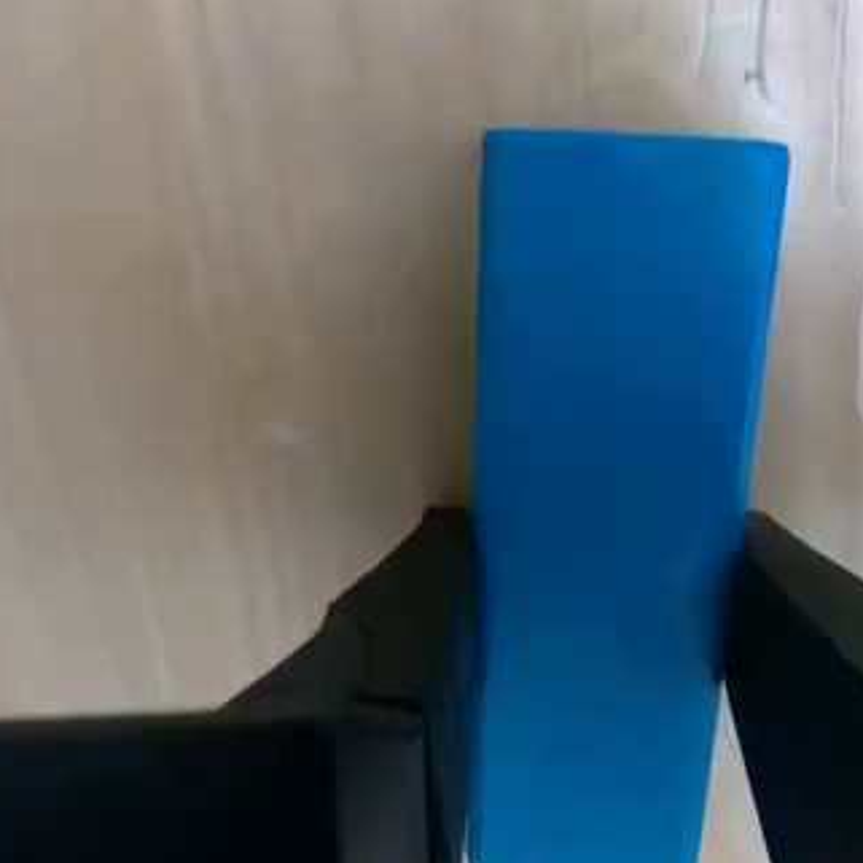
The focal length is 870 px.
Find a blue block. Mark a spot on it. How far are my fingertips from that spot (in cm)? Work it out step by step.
Where the fingertips would meet: pixel (619, 544), depth ≈ 10.9 cm
Blue block: pixel (627, 216), depth ≈ 7.9 cm
Forward = object depth - fingertip depth = 7.9 - 10.9 = -3.0 cm
Right of the fingertips ≈ -0.2 cm
Down from the fingertips ≈ -3.5 cm
Straight-line distance = √(forward² + right² + down²) = √((-3.0)² + (-0.2)² + (-3.5)²) = 4.6 cm
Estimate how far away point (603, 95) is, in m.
0.079
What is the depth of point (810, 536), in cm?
9.5
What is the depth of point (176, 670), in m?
0.101
